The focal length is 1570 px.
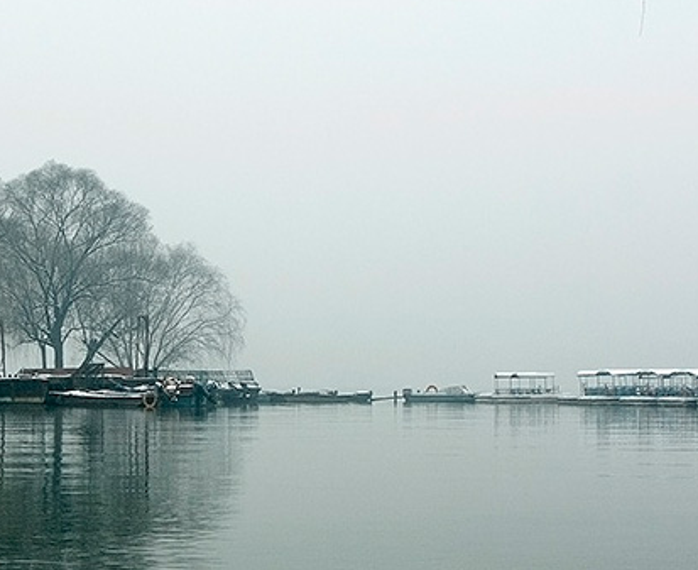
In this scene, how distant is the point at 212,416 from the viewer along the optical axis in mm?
65304

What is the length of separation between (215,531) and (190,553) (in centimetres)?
217

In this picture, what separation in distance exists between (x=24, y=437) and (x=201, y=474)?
14216 millimetres

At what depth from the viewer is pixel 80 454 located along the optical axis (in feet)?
106

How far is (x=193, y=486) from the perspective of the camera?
2422 centimetres

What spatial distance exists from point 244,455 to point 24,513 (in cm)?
1537

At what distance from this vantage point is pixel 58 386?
2916 inches

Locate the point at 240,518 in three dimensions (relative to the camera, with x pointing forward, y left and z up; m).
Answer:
(19.23, 1.33, -2.88)

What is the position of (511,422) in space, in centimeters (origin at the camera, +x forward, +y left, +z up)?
(6592, -673, -572)

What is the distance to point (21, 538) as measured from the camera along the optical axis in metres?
16.0

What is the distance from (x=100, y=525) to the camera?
17721mm

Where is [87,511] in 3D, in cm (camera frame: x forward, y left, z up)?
(1933, 327, -283)

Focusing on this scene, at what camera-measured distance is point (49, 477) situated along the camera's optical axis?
24.9 metres

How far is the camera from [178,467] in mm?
28779

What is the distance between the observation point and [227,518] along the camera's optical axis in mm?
19180
